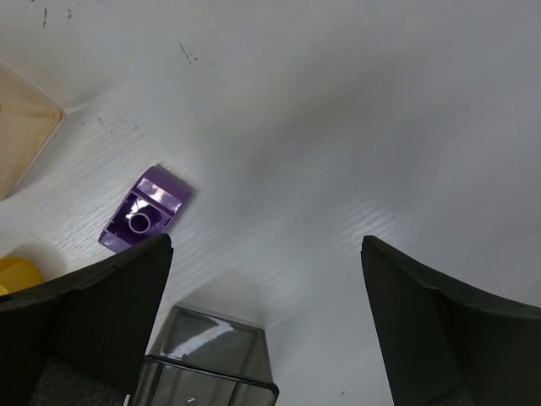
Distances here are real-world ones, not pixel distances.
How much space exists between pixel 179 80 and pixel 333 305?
19.4 cm

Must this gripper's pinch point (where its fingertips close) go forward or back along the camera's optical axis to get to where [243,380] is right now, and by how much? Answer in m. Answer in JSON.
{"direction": "forward", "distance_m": 0.036}

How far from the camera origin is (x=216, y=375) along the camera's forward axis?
183 millimetres

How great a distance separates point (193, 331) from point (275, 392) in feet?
0.225

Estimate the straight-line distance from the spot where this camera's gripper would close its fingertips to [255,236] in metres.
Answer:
0.088

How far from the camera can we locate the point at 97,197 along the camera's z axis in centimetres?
22.2

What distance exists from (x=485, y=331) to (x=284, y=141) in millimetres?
181

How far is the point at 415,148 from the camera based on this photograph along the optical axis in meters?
0.235

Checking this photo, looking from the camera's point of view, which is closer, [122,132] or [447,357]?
[447,357]

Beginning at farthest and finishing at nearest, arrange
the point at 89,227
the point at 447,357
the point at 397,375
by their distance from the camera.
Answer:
the point at 89,227, the point at 397,375, the point at 447,357

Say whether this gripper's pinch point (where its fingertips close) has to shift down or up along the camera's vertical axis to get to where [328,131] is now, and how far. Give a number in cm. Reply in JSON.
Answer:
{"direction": "up", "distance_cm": 6.6}

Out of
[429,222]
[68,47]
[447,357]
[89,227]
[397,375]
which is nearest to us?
[447,357]

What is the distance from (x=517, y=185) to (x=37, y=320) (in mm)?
294

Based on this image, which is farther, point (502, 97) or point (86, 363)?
point (502, 97)

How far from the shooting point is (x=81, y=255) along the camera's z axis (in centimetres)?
22.8

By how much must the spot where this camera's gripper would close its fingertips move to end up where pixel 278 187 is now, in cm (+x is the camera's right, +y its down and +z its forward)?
(0.6, -2.8, 8.2)

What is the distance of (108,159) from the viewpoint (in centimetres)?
21.8

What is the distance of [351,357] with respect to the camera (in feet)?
0.862

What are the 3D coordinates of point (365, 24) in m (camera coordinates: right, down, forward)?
(0.058, -0.116, 0.216)

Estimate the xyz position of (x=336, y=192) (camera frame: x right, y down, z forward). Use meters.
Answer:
(0.042, -0.006, 0.236)

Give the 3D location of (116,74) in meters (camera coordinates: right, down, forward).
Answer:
(-0.103, -0.080, 0.209)

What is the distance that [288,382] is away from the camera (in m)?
0.262

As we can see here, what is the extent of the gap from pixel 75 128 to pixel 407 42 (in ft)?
0.743

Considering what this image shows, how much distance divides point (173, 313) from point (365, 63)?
0.220 meters

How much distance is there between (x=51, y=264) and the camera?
22.7 cm

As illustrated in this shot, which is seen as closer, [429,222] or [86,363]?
[86,363]

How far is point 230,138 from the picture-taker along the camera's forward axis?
0.731 feet
